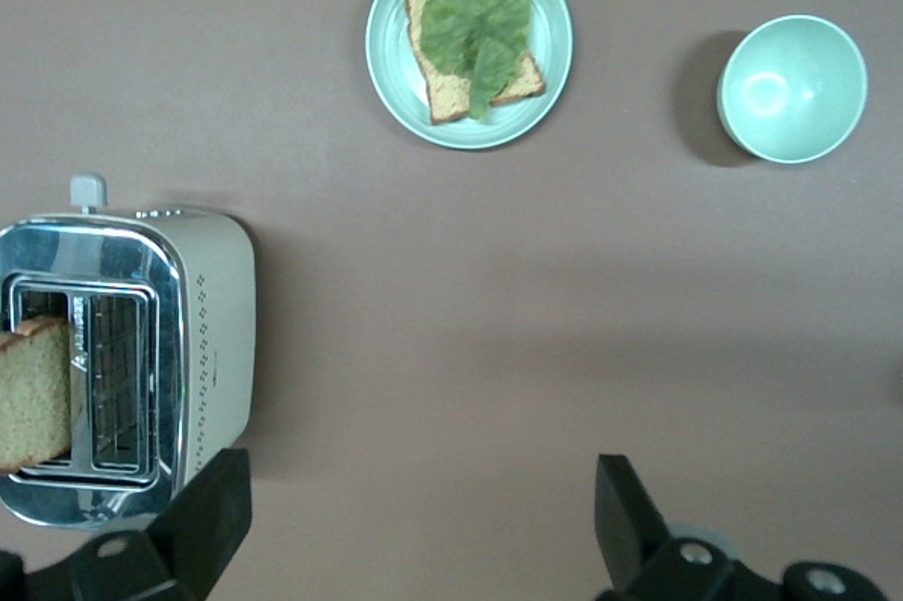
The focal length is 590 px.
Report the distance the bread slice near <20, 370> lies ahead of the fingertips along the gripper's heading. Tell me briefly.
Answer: I'd say 0.257 meters.
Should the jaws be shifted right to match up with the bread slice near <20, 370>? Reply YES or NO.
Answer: NO
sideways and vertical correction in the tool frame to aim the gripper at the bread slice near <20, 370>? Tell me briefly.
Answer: It's 0.311 meters left and 0.038 meters down.
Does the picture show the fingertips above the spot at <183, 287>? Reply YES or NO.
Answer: NO.
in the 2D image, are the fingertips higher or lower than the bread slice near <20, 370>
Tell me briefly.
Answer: In the 2D image, the fingertips appear lower than the bread slice near <20, 370>.
